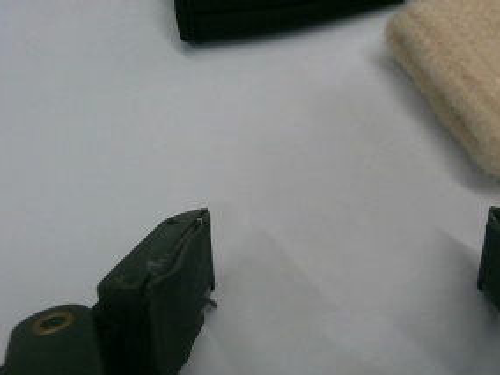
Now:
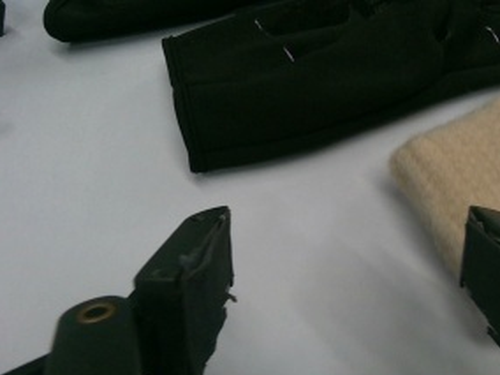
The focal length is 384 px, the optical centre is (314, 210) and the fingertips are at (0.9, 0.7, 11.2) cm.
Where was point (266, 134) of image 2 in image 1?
[262, 3]
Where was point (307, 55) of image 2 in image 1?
out of view
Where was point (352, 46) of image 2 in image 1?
out of view
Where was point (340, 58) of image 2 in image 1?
out of view
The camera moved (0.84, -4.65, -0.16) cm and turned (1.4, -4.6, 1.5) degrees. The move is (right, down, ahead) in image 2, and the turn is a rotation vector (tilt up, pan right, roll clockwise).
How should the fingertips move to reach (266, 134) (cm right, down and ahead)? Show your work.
Same point in image 1: (262, 3)
Lens distortion: small
Without the rotation = (262, 3) rotated by (-1.4, 4.6, -1.5) degrees = (288, 18)
Disparity in y = 18 - 134 = -116 px
Pixels from centre = 18 - 210 = -192 px
Depth = (focal length × move down - pixels from centre × move ahead) / disparity = (384 × (-4.65) - (-192) × (-0.16)) / (-116) = (-1785.6 - 30.72) / (-116) = -1816.32 / (-116) = 15.7 cm
Right of the camera = (x - centre x) × depth / focal length = (266 - 314) × 15.7 / 384 = -2.0 cm
Down from the camera = (y - centre y) × depth / focal length = (134 - 210) × 15.7 / 384 = -3.1 cm
Offset = (right, down, depth) - fingertips = (-2.0, -3.1, 15.7) - (0.9, 0.7, 11.2) = (-2.9, -3.8, 4.5) cm
Between the fingers? no
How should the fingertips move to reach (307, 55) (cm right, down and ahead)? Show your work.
Same point in image 1: out of view, so can't triangulate
Estimated depth ≈ 16.5 cm
Right of the camera = (x - centre x) × depth / focal length = (307 - 314) × 16.5 / 384 = -0.3 cm
Down from the camera = (y - centre y) × depth / focal length = (55 - 210) × 16.5 / 384 = -6.7 cm
Offset = (right, down, depth) - fingertips = (-0.3, -6.7, 16.5) - (0.9, 0.7, 11.2) = (-1.2, -7.4, 5.3) cm
Between the fingers? no
